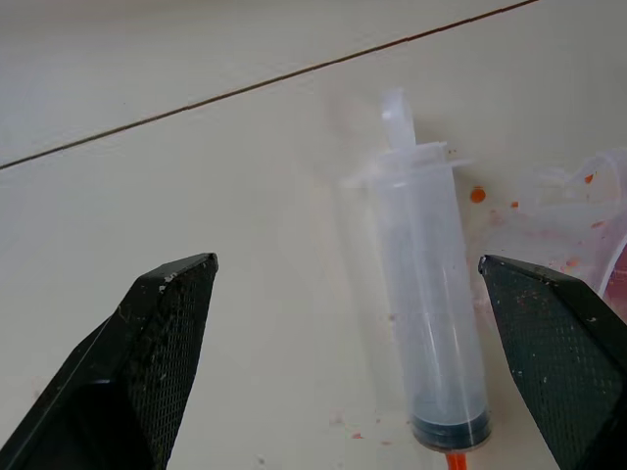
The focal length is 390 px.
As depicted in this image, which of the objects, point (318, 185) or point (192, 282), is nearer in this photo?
point (192, 282)

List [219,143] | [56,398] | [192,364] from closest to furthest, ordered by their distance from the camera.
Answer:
[56,398] → [192,364] → [219,143]

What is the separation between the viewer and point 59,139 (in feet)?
0.560

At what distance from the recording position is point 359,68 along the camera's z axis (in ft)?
0.604

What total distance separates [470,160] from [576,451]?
0.150 m

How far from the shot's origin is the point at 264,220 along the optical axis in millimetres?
182

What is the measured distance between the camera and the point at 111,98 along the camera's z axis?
17.2 cm

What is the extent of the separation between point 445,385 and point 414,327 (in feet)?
0.101

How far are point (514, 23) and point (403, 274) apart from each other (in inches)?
5.48

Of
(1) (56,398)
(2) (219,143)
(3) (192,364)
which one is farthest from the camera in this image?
(2) (219,143)

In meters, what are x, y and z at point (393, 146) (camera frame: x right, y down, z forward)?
(0.040, -0.043, 0.187)

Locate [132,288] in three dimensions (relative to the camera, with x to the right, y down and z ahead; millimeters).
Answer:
(-34, 10, 73)

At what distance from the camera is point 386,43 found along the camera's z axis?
0.185m

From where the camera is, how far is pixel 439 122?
0.189m

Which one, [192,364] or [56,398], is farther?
[192,364]

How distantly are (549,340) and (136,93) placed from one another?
0.590 feet

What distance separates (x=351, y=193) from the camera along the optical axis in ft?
0.611

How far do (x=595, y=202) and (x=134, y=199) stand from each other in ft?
0.744

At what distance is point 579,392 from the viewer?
0.216 ft

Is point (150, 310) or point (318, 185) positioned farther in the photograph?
point (318, 185)

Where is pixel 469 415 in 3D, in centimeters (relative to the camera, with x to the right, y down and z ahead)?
(7.5, 8.5, 18.0)

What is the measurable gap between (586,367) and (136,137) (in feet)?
0.588

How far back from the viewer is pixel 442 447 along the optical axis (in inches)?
7.16
